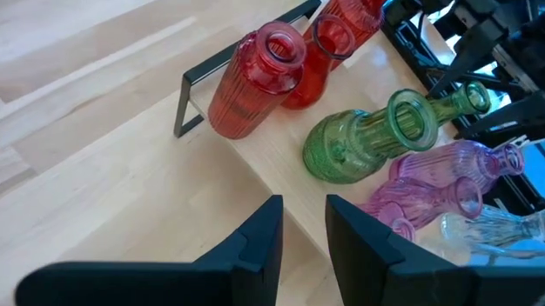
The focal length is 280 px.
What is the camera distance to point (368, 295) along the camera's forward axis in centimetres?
6.7

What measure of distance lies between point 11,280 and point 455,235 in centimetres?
52.5

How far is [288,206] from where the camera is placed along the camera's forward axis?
29.8 centimetres

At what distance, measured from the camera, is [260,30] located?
7.11 inches

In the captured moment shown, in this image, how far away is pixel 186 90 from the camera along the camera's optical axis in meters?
0.275

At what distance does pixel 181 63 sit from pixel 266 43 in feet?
1.018

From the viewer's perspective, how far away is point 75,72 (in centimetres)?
38.7

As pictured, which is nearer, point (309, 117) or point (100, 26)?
point (309, 117)

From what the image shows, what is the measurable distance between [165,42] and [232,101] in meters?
0.297

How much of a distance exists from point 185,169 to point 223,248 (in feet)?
1.203

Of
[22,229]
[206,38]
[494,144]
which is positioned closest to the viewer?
[22,229]

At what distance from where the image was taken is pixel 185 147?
16.54 inches

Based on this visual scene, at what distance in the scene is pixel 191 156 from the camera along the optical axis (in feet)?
1.377

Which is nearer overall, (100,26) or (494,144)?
(100,26)

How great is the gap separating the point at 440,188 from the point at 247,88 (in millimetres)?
212

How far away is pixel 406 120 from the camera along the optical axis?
0.218 meters

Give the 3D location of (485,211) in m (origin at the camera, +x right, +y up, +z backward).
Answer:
(0.258, -0.071, -0.332)

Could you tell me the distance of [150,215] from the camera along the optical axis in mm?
380

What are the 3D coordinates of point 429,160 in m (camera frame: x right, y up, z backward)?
(0.175, -0.008, -0.310)

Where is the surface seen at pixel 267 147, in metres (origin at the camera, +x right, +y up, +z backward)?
(-0.005, 0.006, -0.305)

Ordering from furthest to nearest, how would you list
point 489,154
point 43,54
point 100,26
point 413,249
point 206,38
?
point 206,38 > point 100,26 > point 43,54 > point 489,154 > point 413,249

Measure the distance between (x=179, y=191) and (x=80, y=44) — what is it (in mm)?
249
